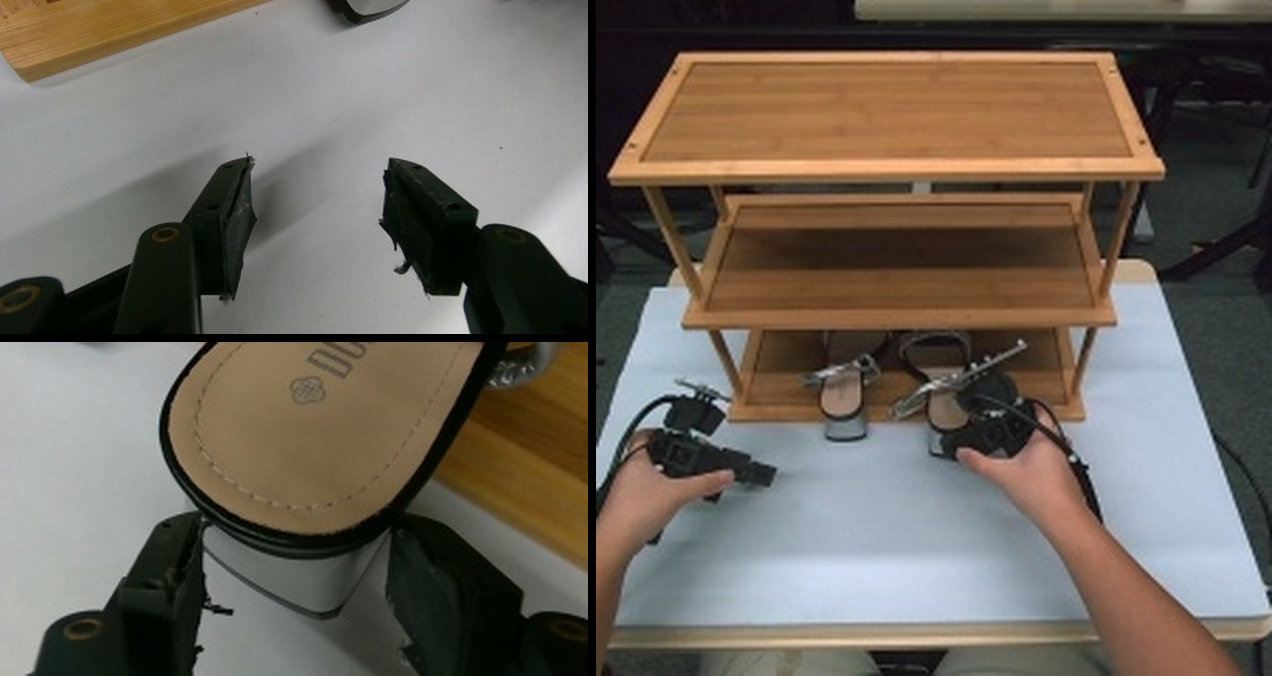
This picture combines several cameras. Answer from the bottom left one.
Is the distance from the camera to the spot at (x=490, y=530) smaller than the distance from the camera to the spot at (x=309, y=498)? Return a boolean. False
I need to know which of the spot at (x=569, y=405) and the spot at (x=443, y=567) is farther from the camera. The spot at (x=569, y=405)
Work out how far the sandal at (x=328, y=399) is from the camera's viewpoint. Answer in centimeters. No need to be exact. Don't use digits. Ten centimetres
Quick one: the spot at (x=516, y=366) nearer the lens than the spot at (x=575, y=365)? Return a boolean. True
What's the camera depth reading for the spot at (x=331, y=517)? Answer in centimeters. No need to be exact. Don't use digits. Nine centimetres
